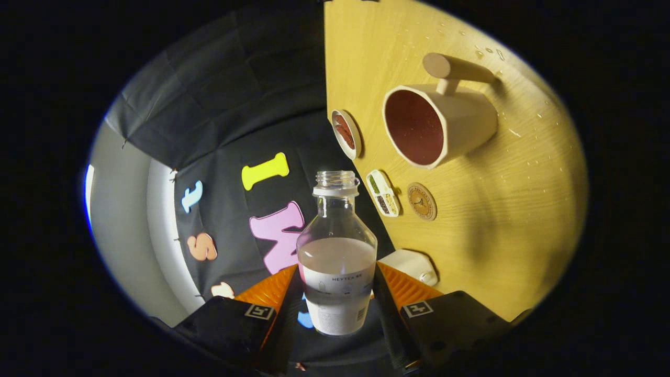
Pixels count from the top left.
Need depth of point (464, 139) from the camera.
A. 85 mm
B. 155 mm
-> A
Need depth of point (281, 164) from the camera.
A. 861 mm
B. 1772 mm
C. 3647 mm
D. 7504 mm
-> A
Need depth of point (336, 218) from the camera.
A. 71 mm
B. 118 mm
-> B
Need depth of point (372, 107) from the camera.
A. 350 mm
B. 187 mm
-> A
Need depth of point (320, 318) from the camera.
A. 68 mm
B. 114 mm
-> B
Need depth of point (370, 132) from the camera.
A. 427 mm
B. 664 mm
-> A
